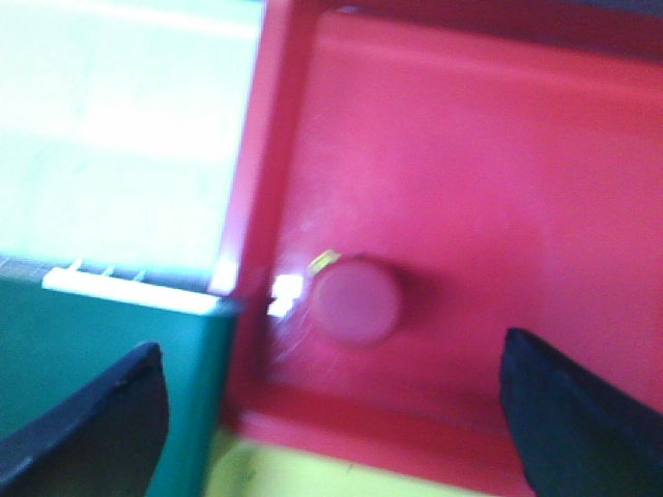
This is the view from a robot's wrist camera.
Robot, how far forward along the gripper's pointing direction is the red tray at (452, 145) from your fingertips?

180 mm

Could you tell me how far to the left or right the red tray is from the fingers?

63 mm to the right

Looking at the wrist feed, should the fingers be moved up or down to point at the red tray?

up

